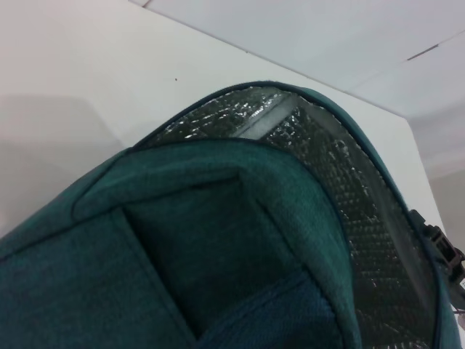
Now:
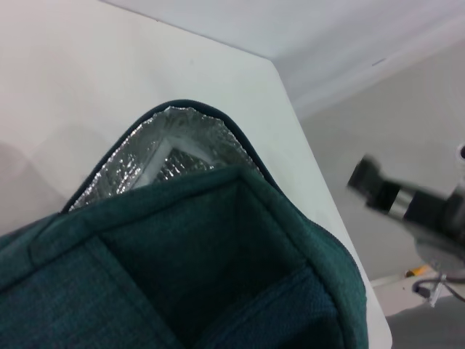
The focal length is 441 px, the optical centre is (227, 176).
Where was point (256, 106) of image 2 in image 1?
[386, 160]
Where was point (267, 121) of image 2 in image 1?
[395, 176]
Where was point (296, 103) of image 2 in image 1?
[426, 164]
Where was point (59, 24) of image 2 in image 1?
[233, 74]
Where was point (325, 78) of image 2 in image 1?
[462, 142]
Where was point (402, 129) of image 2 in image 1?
out of view
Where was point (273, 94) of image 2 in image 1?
[405, 152]
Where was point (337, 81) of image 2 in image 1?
out of view
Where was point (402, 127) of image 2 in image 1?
out of view
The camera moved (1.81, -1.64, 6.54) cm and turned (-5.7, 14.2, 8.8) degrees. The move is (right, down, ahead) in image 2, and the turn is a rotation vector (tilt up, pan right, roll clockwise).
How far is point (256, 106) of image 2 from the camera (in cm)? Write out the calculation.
In image 1: (386, 160)
Lens distortion: small
Corrected for the turn = (386, 160) rotated by (5.7, -14.2, -8.8) degrees = (264, 103)
Parallax in x = 264 - 256 = 8 px, too small to triangulate
Depth by eye ≈ 75.1 cm
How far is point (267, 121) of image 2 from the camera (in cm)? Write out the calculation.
In image 1: (395, 176)
Lens distortion: small
Corrected for the turn = (395, 176) rotated by (5.7, -14.2, -8.8) degrees = (274, 117)
Parallax in x = 274 - 267 = 7 px, too small to triangulate
Depth by eye ≈ 76.1 cm
